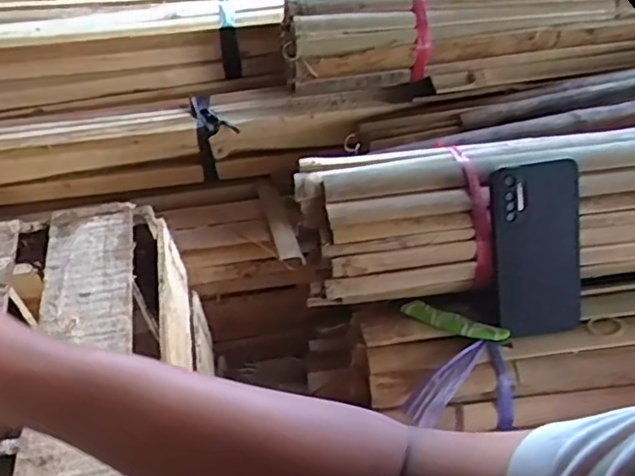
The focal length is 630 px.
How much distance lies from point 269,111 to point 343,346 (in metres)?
0.357

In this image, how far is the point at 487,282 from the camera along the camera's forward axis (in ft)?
1.981

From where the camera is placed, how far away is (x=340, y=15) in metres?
0.796

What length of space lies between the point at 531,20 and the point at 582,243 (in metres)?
0.374

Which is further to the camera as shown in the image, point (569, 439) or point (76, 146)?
point (76, 146)

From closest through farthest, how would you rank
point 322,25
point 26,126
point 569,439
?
1. point 569,439
2. point 322,25
3. point 26,126

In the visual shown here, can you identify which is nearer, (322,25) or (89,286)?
(89,286)

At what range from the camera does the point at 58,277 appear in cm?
53.9

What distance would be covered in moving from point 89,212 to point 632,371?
532 millimetres

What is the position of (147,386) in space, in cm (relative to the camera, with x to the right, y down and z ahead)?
(-8.7, 7.6, 31.6)

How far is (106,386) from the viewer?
30.3 centimetres

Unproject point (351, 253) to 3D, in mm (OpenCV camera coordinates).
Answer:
(31, 14, 574)

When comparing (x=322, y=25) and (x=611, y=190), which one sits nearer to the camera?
(x=611, y=190)

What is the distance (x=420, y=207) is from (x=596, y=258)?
0.179 metres

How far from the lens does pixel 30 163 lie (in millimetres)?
826

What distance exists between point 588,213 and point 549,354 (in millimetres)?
135

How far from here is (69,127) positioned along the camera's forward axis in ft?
2.865

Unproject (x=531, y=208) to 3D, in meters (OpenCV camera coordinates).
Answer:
(0.189, -0.027, 0.568)

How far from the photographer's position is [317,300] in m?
0.623

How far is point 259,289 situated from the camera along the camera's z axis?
83.2cm

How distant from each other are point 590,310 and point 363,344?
0.225 metres

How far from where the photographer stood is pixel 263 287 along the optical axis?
2.726 ft

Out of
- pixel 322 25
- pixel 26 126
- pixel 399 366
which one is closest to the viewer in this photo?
pixel 399 366
